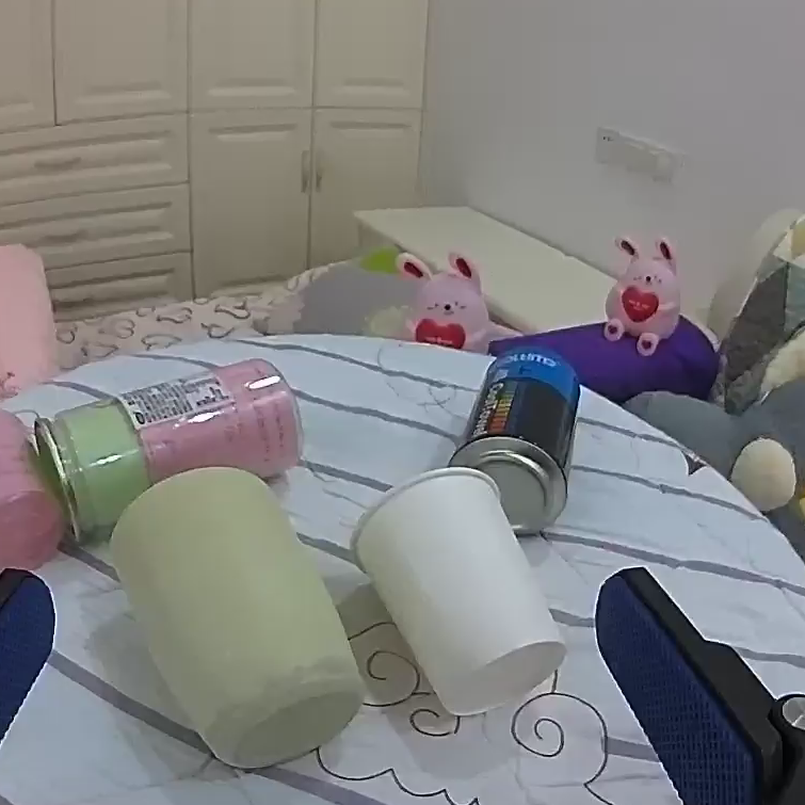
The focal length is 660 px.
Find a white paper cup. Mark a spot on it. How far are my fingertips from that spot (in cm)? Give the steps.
Where the fingertips would meet: pixel (320, 558), depth ≈ 13.1 cm
White paper cup: pixel (444, 561), depth ≈ 24.9 cm
Forward = object depth - fingertip depth = 24.9 - 13.1 = 11.8 cm
Right of the fingertips ≈ 4.8 cm
Down from the fingertips ≈ 3.4 cm
Total distance = √(forward² + right² + down²) = √(11.8² + 4.8² + 3.4²) = 13.2 cm
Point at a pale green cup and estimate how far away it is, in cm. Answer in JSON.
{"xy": [237, 614], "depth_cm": 21.6}
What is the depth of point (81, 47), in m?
1.599
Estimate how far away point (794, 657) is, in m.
0.246
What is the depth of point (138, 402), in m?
0.324
